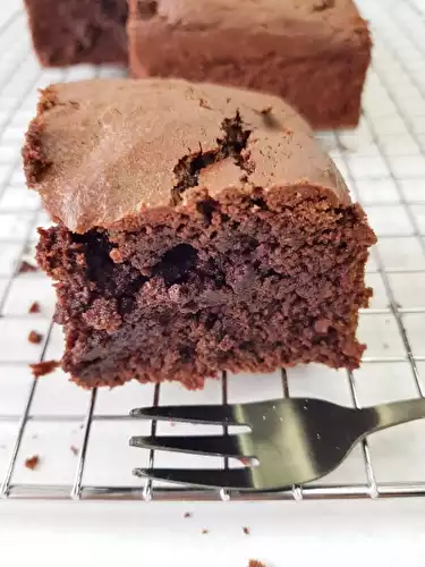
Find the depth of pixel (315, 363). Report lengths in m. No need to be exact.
Roughly 0.20 meters.
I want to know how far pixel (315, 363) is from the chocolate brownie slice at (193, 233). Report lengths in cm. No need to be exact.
Roughly 5 centimeters.
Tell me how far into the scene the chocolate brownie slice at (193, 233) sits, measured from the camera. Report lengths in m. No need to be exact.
Roughly 0.17 meters.
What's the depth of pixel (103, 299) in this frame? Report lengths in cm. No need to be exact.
Roughly 18 centimeters.
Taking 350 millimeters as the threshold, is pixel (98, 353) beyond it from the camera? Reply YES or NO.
NO.
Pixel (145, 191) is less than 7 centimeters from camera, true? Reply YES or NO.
NO.
